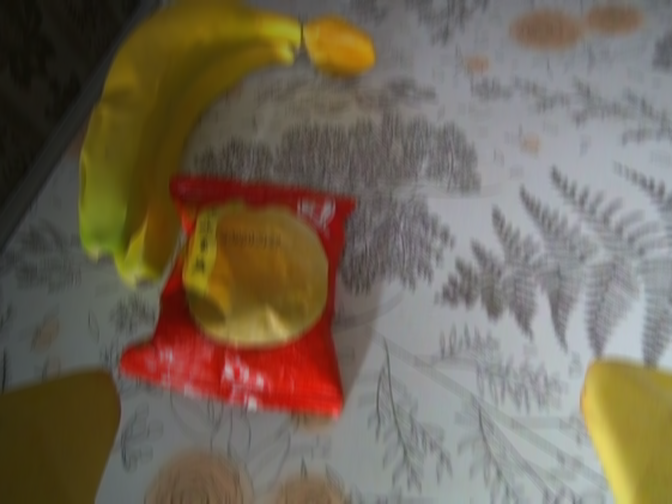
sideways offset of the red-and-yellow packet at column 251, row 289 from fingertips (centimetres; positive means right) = -4
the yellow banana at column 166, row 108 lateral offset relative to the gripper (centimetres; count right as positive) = -8
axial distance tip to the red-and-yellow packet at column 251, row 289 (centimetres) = 8
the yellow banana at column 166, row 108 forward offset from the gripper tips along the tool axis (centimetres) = 15
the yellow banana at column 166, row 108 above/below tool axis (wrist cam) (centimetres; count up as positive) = 2
